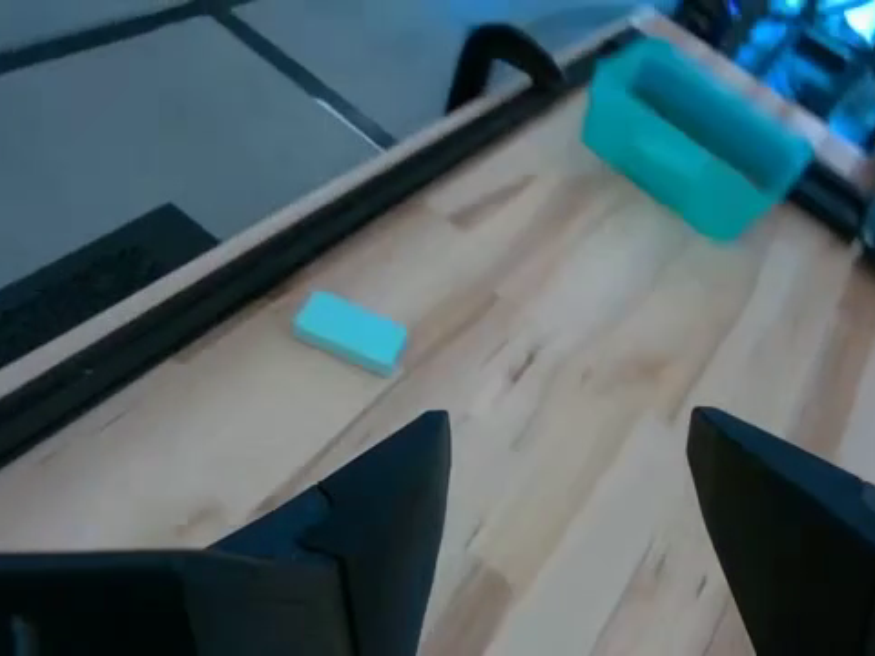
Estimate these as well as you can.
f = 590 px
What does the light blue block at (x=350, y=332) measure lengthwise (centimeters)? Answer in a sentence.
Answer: Judging from the image, the light blue block at (x=350, y=332) is about 6.6 cm long.
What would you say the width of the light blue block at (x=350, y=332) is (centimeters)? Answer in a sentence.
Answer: The width across the light blue block at (x=350, y=332) works out to 3.3 cm.
